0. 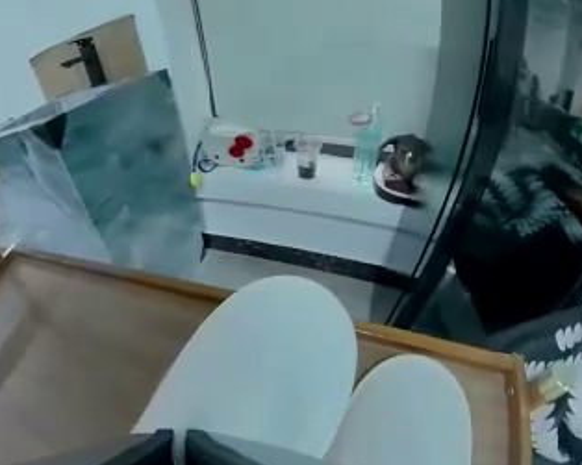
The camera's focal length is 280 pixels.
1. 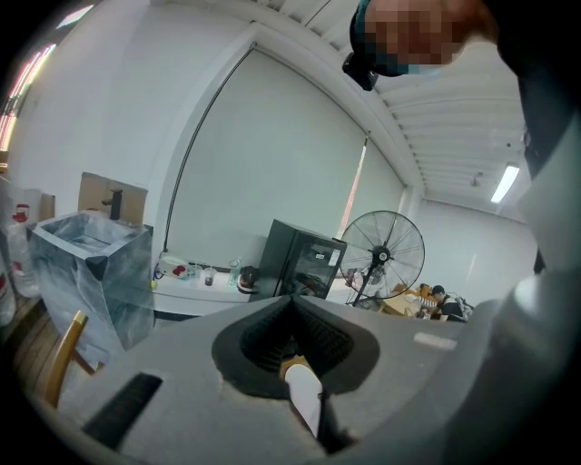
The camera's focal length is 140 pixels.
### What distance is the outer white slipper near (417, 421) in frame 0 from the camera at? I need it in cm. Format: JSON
{"answer_cm": 18.8}

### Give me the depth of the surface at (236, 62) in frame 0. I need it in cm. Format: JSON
{"answer_cm": 103.3}

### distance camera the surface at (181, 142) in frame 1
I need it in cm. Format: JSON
{"answer_cm": 65.0}

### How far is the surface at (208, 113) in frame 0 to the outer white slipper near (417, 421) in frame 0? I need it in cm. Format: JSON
{"answer_cm": 123.7}

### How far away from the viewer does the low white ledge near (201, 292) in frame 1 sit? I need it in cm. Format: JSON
{"answer_cm": 90.6}

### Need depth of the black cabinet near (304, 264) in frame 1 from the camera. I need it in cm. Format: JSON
{"answer_cm": 73.0}

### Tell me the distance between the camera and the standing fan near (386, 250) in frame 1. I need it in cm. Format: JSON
{"answer_cm": 108.9}

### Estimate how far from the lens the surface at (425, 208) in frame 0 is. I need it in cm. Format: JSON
{"answer_cm": 99.3}

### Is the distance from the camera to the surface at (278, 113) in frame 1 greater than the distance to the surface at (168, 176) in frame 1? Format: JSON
{"answer": true}

